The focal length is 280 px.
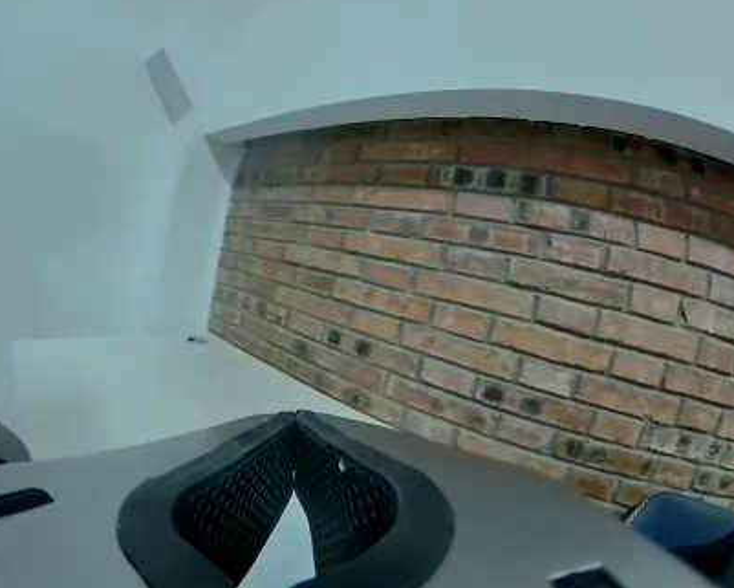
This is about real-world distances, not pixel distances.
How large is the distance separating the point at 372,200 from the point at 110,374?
725 mm

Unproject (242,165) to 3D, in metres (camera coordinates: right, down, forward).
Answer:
(-0.413, -0.450, 0.832)

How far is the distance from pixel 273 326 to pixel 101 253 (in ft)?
1.84

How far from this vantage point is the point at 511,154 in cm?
53.1

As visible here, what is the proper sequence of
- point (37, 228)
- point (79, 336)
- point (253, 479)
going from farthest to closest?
point (79, 336), point (37, 228), point (253, 479)

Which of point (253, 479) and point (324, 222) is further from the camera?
point (324, 222)

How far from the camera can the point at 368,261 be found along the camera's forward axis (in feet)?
2.13

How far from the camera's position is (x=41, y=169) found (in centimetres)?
36.1

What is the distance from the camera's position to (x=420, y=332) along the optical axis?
1.977ft

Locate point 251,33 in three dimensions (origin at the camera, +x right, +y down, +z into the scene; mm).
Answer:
(-309, -831, 619)

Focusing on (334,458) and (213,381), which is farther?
(213,381)

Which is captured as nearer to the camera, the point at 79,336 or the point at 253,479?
the point at 253,479

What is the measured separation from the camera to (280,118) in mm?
588

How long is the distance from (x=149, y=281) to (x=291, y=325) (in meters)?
0.48

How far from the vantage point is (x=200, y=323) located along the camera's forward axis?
86.0 centimetres

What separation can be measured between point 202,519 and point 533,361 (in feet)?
1.93

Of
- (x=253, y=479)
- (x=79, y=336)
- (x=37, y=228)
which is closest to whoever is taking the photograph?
(x=253, y=479)

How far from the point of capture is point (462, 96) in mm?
441

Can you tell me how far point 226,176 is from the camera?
0.83 m

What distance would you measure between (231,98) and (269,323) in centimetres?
68.9

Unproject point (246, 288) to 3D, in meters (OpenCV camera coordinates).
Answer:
(-0.371, -0.015, 0.803)

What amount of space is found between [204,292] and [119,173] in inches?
19.00

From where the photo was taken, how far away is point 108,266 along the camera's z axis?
57.4cm
